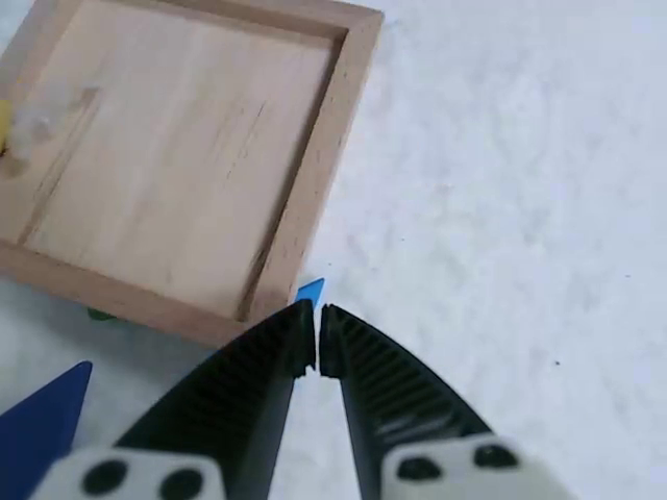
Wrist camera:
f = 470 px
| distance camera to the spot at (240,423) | 0.086 m |
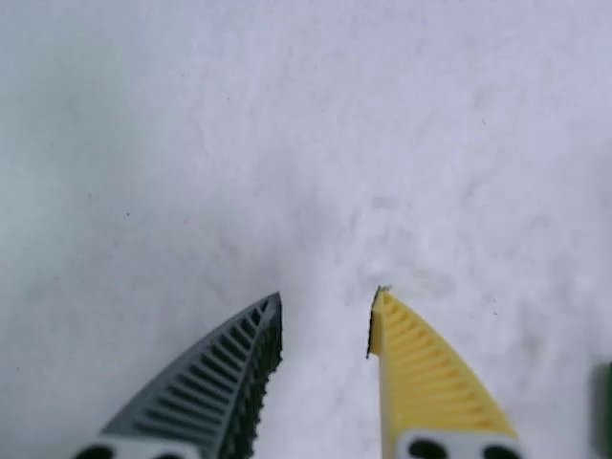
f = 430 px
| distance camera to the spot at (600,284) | 0.158 m |
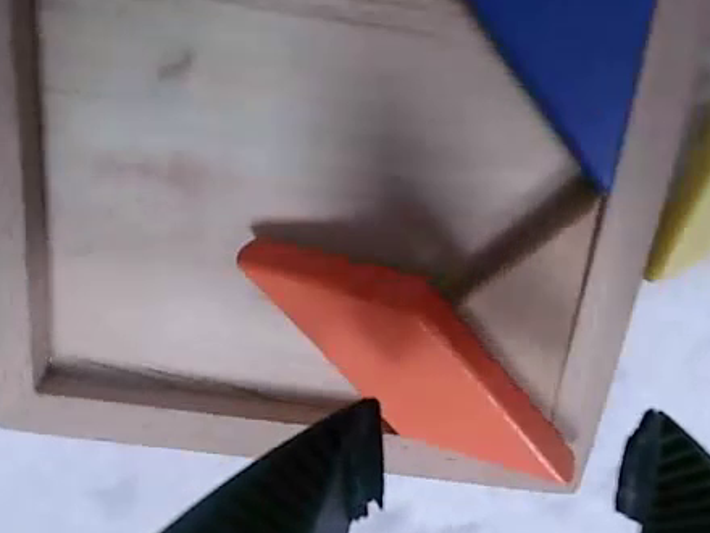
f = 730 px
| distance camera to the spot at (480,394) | 0.145 m |
